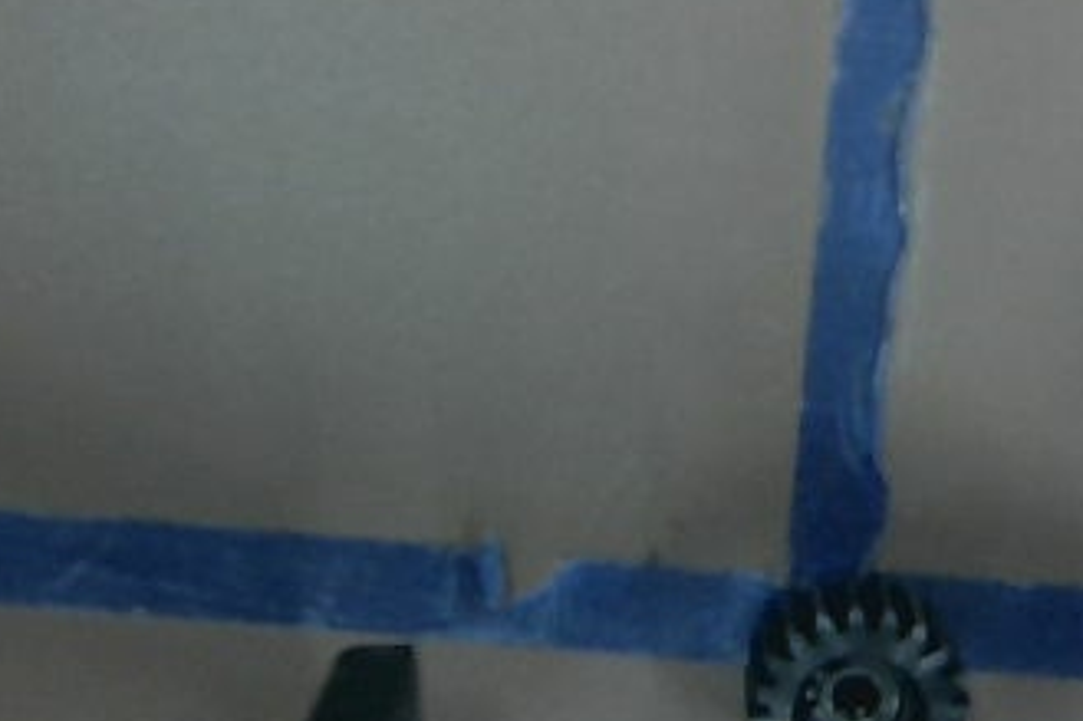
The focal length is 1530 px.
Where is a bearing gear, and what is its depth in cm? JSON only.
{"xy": [857, 699], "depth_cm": 15.3}
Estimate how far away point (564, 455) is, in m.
0.158
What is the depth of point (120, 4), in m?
0.153
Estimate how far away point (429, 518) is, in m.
0.158
